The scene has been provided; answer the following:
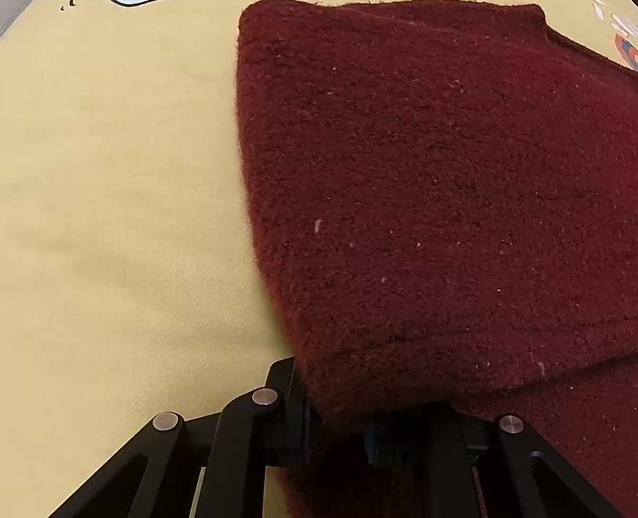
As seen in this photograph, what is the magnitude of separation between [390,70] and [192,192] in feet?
0.31

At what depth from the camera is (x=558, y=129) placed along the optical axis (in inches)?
4.30

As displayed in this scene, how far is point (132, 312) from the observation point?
0.369 ft

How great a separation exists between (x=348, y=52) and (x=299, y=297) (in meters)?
0.10

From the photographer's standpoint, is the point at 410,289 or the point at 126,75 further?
the point at 126,75

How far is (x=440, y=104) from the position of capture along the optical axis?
0.357 feet

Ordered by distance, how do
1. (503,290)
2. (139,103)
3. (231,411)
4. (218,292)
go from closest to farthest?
1. (231,411)
2. (503,290)
3. (218,292)
4. (139,103)

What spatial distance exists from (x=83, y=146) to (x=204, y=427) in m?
0.16

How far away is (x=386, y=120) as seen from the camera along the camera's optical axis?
0.11 m

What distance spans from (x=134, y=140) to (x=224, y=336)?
0.342 feet

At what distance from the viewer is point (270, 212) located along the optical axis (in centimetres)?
9.9

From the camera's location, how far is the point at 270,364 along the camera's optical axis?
10.9 cm

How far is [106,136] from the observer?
0.14 m

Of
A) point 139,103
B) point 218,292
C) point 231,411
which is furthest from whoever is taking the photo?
point 139,103

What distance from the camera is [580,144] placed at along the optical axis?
10.8 cm

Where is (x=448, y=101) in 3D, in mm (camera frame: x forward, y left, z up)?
(109, -50, 62)

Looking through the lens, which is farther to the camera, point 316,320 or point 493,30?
point 493,30

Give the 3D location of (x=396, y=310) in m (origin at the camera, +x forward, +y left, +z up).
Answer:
(0.086, -0.021, -0.014)

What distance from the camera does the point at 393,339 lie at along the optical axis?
0.08 meters

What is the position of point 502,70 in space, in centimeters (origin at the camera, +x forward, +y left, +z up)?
(11.5, -8.5, 8.8)

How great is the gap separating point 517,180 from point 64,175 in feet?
0.70

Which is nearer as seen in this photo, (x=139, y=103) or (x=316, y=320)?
(x=316, y=320)

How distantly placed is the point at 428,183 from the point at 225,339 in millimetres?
89
